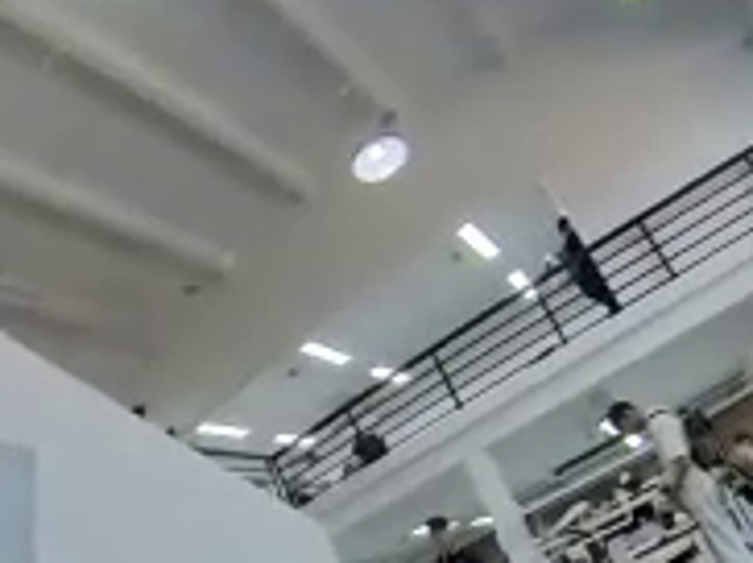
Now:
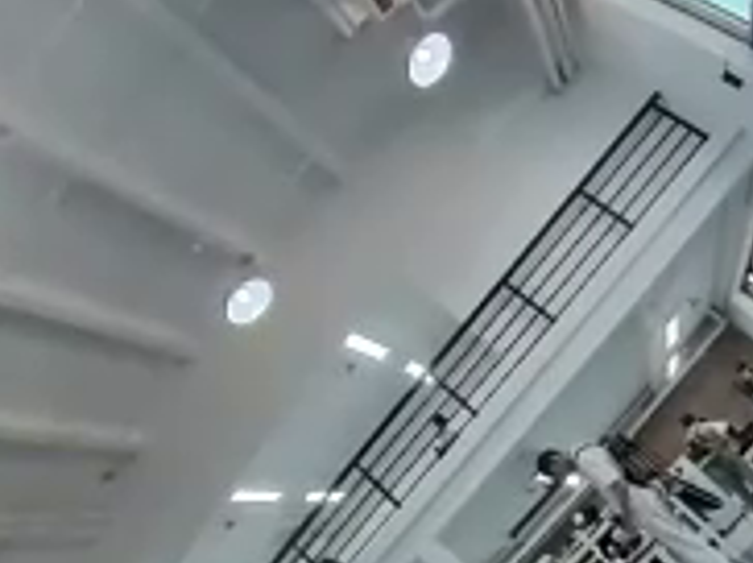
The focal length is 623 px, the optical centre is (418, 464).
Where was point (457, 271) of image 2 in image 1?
[594, 194]
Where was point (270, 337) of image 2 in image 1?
[388, 202]
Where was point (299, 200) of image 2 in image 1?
[459, 74]
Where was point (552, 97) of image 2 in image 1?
[748, 52]
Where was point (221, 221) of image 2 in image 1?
[375, 71]
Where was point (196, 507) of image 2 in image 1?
[265, 346]
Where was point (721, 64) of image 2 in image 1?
out of view
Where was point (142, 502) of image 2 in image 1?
[215, 326]
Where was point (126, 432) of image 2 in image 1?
[219, 253]
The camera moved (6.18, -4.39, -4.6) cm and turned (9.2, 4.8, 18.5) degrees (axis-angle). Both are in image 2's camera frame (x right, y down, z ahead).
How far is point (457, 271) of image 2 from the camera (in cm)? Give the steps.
Same point in image 1: (594, 194)
Lens distortion: too large to triangulate
Depth by eye: about 645.1 cm
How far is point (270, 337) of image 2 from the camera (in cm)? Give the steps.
Same point in image 1: (388, 202)
Lens distortion: too large to triangulate
Depth by eye: about 713.8 cm
